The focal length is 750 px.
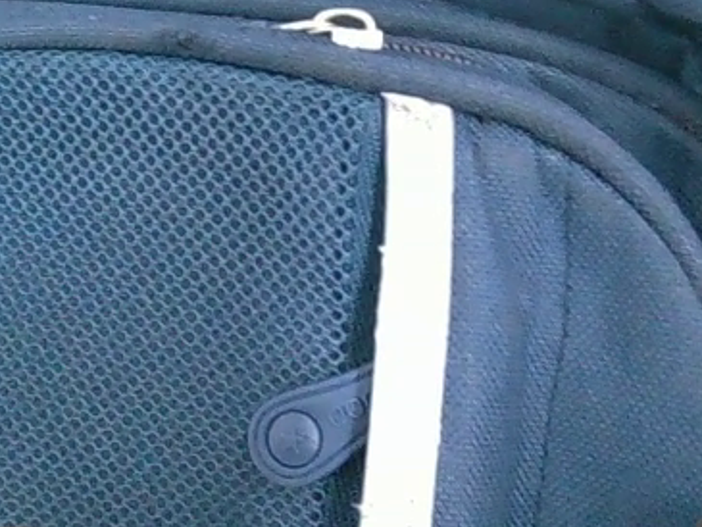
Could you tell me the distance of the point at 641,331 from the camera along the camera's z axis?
10.2 centimetres

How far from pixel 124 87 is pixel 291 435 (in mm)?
58

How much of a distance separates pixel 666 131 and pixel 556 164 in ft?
0.071

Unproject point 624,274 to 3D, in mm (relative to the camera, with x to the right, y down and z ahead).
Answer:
(38, 1, 102)

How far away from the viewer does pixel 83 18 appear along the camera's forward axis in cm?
12.0

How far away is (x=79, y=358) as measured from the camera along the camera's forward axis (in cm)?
11.5

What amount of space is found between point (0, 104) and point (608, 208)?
0.094m

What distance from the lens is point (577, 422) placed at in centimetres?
10.4

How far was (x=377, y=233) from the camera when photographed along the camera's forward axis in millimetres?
106

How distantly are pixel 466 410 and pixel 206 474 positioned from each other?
39mm

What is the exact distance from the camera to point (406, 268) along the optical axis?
0.335 ft

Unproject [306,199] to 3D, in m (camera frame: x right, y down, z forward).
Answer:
(-0.006, -0.009, 0.109)

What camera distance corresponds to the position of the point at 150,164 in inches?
4.50

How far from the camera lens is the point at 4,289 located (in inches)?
4.69

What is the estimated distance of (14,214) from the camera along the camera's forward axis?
4.71 inches

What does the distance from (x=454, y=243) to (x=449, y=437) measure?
1.03 inches

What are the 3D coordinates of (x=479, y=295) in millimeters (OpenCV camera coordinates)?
(18, 4, 102)

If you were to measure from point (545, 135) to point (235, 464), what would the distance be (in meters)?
0.064
